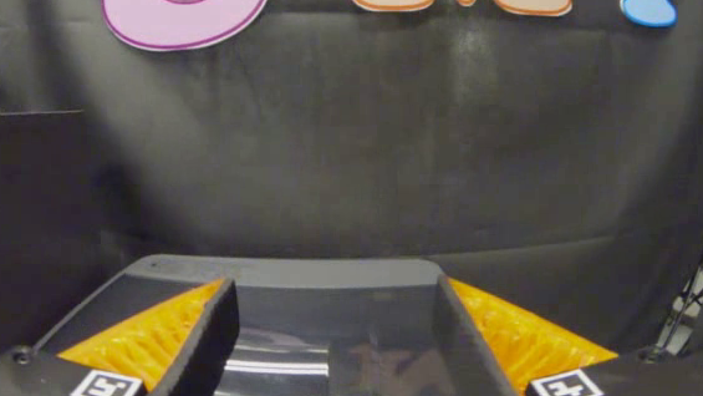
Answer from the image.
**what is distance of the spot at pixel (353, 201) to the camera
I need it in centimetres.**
Depth: 53.2 cm.

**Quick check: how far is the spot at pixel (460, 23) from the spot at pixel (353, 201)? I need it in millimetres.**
About 301 mm.

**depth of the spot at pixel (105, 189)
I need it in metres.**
It's about 0.508 m away.

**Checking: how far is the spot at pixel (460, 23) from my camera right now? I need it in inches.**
I'd say 18.3 in.

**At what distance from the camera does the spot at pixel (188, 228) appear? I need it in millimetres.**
Around 532 mm.

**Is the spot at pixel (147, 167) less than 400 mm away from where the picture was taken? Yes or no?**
no

